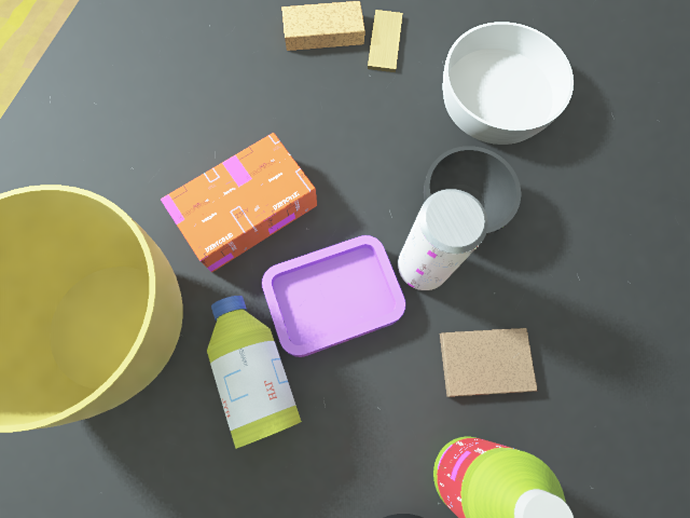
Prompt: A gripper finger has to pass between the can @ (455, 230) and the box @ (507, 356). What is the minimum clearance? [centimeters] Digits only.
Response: 4.5

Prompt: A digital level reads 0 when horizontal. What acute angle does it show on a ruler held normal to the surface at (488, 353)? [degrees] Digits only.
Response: 90

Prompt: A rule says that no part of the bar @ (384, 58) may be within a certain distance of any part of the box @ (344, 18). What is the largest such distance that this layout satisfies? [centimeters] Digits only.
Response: 0.8

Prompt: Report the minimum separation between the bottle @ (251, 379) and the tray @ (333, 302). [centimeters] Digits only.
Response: 0.5

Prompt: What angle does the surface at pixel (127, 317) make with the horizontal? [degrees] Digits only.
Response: 0

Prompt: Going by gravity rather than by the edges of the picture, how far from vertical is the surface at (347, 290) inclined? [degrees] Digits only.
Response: 90

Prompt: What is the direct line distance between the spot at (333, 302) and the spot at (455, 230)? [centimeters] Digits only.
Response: 15.8

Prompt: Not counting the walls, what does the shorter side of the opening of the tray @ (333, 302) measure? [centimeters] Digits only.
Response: 7.4

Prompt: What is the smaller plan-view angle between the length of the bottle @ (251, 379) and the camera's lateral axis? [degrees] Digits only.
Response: 69

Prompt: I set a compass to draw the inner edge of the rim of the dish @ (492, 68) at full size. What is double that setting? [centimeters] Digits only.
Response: 13.3

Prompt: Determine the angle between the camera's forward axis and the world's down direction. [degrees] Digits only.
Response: 17

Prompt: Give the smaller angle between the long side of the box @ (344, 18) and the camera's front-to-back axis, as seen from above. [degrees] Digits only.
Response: 80

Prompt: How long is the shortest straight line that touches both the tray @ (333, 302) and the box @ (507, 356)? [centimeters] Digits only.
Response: 4.2

